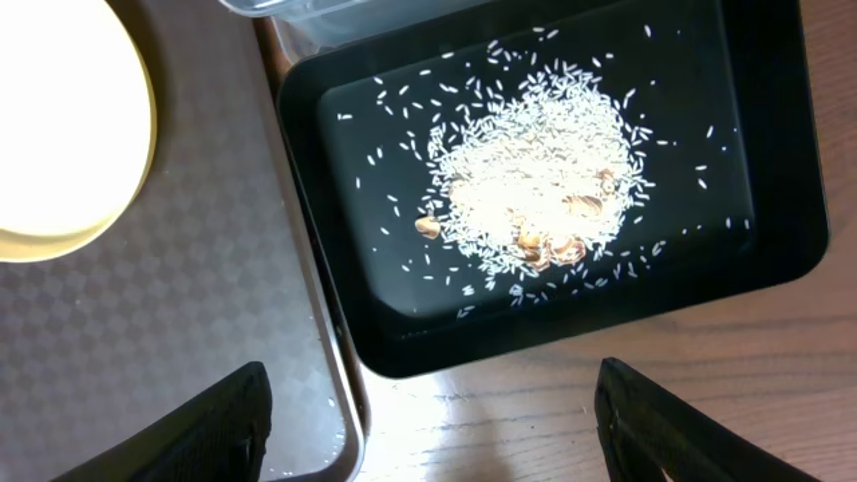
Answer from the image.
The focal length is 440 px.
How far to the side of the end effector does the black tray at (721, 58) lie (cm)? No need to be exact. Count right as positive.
18
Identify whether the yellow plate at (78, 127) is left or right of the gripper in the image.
left
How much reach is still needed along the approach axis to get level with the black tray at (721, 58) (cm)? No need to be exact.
21
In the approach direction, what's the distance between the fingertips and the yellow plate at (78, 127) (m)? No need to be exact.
0.20
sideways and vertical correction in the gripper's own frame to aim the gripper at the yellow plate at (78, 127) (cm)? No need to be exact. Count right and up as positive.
[-22, 2]
